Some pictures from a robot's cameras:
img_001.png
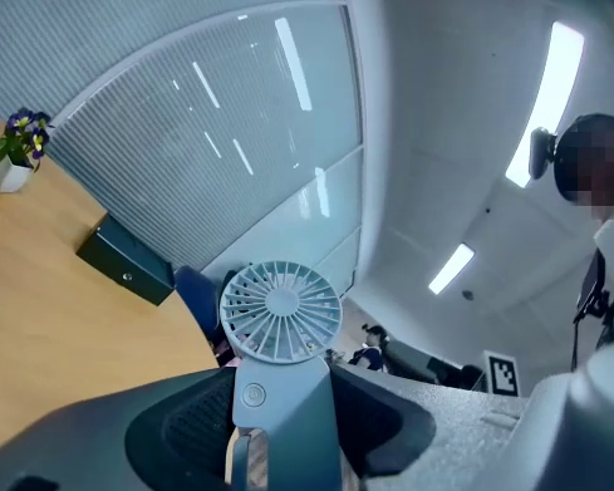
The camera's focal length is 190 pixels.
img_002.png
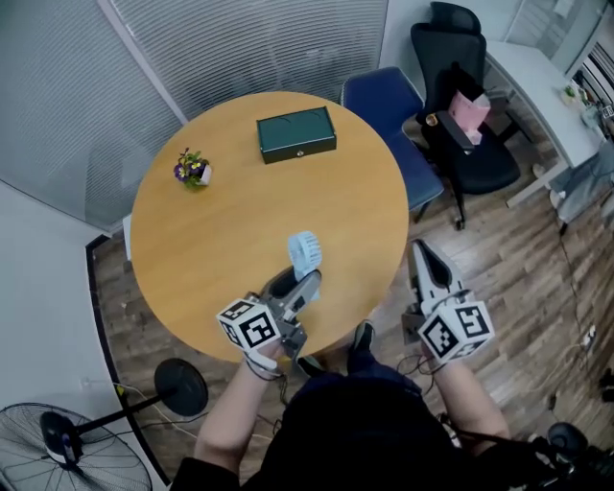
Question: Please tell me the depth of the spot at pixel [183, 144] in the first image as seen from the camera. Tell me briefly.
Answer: I'd say 72.7 centimeters.

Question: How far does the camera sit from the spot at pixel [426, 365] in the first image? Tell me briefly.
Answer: That's 18.9 centimeters.

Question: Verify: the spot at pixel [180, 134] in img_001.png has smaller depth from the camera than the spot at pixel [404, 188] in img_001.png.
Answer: Yep

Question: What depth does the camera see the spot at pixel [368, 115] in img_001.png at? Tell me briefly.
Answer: Close to 148.8 centimeters.

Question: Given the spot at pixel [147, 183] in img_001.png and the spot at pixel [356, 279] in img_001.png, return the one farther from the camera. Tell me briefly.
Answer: The spot at pixel [356, 279] in img_001.png, I'd say.

